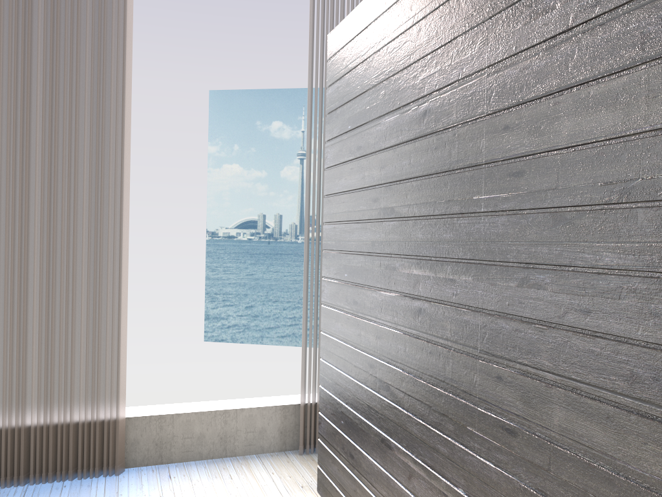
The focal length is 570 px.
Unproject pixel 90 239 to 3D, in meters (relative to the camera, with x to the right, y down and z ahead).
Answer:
(-1.16, -0.04, 2.77)

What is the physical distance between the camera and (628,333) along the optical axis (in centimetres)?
107

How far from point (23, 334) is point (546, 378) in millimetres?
2376

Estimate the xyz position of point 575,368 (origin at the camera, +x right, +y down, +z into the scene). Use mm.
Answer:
(505, 248, 1186)

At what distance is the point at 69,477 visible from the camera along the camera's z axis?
2756mm

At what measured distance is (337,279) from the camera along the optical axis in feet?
8.21

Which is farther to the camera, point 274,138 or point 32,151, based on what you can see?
point 274,138

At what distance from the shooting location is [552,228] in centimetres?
126

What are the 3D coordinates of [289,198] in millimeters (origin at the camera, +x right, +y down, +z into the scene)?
(-2380, -2860, 32727)

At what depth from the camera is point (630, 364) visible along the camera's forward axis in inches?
41.7

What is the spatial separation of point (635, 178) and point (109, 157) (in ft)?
7.89

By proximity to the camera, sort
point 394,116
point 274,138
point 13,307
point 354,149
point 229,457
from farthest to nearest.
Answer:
point 274,138, point 229,457, point 13,307, point 354,149, point 394,116

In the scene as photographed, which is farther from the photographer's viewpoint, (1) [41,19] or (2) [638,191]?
(1) [41,19]

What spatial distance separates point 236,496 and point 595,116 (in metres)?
2.26

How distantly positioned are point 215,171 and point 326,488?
32.1 meters

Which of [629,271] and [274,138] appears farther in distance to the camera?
[274,138]

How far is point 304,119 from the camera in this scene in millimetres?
32527

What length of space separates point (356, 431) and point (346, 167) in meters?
1.08

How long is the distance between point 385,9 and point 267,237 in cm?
3110

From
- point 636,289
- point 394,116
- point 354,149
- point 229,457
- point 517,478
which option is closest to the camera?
point 636,289

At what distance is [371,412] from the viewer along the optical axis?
2138 millimetres

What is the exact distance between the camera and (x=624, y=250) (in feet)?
3.53

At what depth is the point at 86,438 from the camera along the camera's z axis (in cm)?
278
